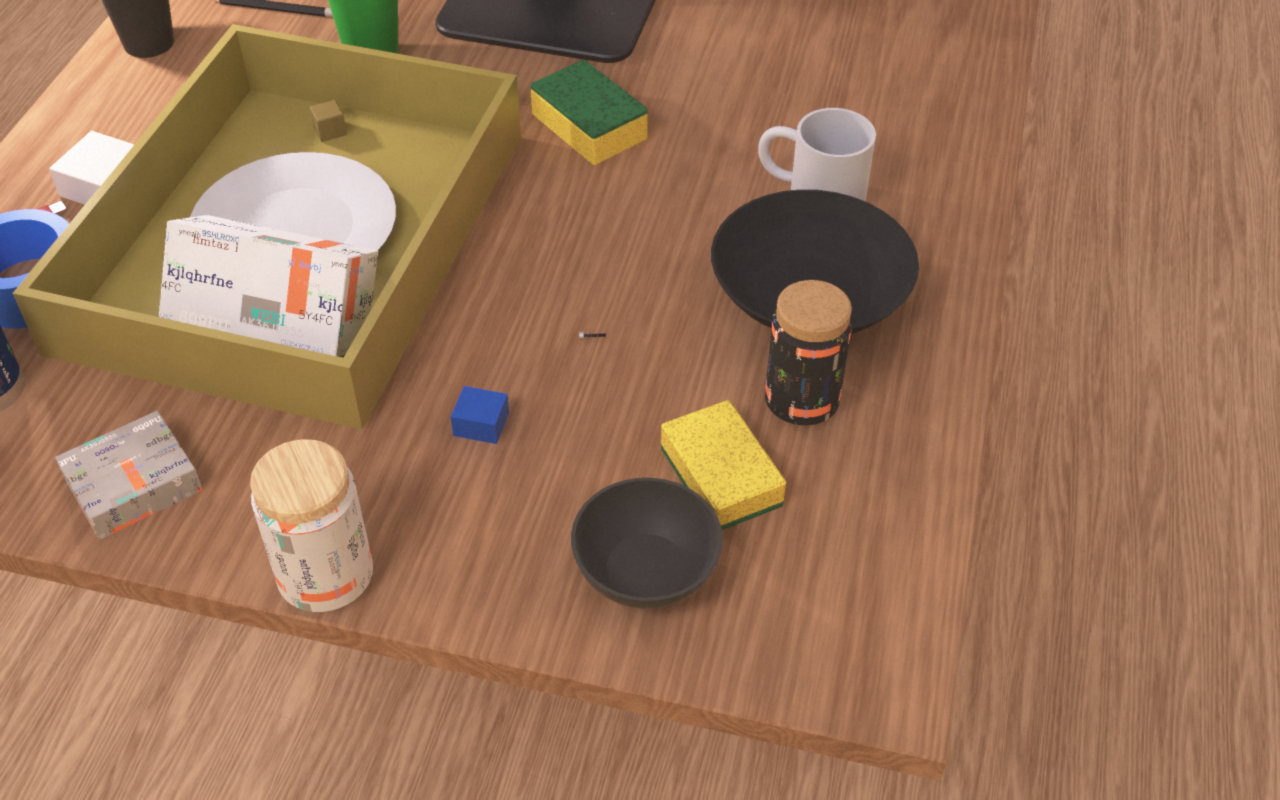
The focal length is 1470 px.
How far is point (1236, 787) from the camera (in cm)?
188.5
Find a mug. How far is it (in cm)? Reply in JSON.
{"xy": [829, 139], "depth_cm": 138.5}
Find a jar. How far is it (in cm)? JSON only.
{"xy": [311, 525], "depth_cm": 101.3}
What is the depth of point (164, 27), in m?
1.54
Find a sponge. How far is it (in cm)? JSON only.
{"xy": [589, 111], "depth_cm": 143.2}
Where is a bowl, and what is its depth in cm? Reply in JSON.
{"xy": [646, 542], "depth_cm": 113.1}
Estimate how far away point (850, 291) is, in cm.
131.6
